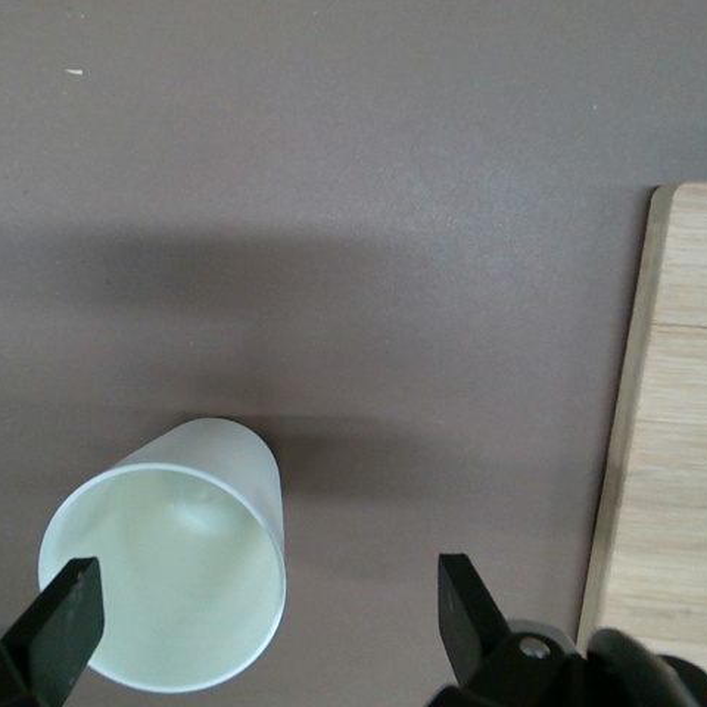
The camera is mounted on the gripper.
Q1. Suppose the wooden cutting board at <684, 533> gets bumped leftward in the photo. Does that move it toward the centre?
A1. yes

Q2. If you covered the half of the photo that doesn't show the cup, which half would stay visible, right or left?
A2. left

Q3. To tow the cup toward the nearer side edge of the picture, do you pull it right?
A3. no

